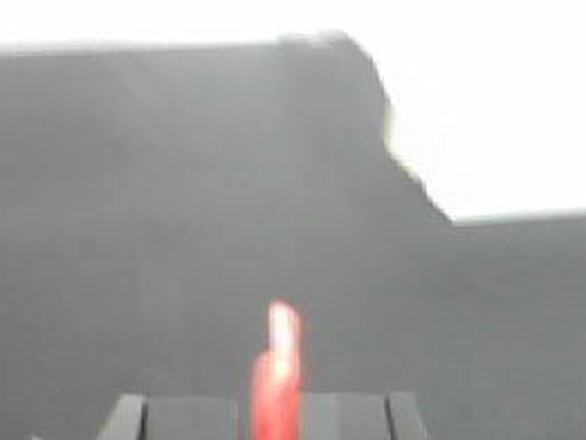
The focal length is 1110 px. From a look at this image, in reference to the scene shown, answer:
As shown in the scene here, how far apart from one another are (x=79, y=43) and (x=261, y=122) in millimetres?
150

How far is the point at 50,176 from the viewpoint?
2.049 ft

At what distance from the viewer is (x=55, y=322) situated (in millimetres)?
532

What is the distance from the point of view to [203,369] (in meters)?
0.510

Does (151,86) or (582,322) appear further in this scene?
(151,86)

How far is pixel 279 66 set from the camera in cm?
72.7

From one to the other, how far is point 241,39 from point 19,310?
0.955ft

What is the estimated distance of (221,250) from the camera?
577 mm

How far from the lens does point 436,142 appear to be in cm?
58.0

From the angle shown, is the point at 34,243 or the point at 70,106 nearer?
the point at 34,243

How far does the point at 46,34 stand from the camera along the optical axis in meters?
0.731

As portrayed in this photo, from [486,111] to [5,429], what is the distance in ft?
0.916

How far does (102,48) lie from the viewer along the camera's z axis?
738mm

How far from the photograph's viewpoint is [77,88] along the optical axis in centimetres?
69.9

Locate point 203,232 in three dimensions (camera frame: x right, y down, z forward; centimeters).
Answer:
(-4.8, 0.6, 58.9)

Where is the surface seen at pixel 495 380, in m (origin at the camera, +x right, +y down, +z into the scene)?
(0.092, 0.073, 0.509)

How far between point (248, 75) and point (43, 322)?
0.252 metres

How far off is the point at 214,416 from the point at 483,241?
1.604 feet

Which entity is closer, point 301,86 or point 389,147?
point 389,147

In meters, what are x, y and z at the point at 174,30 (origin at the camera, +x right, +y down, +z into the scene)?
(-0.081, -0.129, 0.743)

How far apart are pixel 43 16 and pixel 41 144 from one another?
11.7 cm

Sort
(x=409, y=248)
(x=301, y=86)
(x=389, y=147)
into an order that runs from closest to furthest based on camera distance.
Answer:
(x=409, y=248) → (x=389, y=147) → (x=301, y=86)

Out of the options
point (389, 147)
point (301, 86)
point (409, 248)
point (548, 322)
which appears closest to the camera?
point (548, 322)
